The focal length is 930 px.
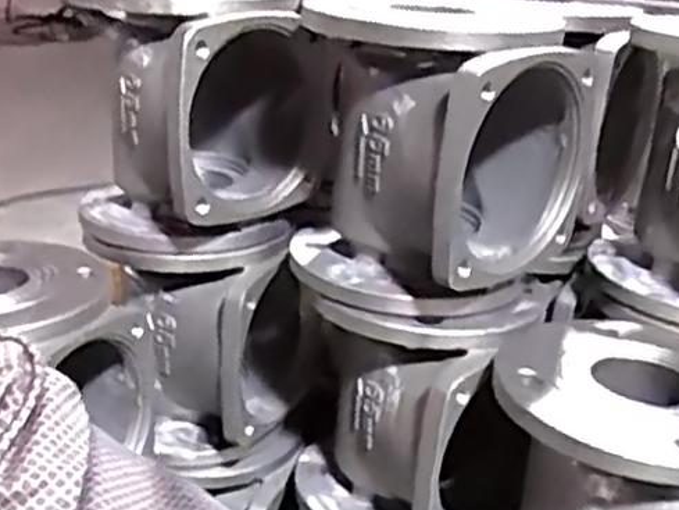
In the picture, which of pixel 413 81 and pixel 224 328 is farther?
pixel 224 328

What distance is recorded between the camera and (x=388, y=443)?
68.6 cm

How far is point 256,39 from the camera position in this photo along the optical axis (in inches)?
26.93

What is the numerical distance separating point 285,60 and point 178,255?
0.571ft

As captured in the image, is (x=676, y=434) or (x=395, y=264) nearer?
(x=676, y=434)

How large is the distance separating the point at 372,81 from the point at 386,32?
0.155 ft

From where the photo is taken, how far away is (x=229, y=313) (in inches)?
28.76

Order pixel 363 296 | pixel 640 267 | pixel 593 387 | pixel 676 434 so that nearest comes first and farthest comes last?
1. pixel 676 434
2. pixel 593 387
3. pixel 363 296
4. pixel 640 267

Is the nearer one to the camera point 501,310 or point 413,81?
point 413,81

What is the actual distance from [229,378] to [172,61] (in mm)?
249

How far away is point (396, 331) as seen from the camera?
633mm

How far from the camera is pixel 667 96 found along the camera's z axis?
653 mm

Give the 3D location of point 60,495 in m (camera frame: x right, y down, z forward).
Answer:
(-0.083, 0.071, 0.271)

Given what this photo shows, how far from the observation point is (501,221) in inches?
27.41

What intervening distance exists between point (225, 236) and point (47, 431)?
44.9 centimetres

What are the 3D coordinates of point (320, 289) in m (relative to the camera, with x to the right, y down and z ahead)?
(-0.014, 0.025, 0.664)

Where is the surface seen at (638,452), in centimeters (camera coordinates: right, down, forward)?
(16.2, 10.7, 50.5)

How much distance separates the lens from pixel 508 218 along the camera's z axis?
2.267 ft

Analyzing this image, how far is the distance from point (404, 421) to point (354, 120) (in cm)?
21.6

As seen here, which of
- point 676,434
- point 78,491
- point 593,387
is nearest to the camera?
point 78,491

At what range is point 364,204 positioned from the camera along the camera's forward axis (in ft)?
2.129

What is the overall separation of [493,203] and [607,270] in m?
0.112

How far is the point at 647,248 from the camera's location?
698mm
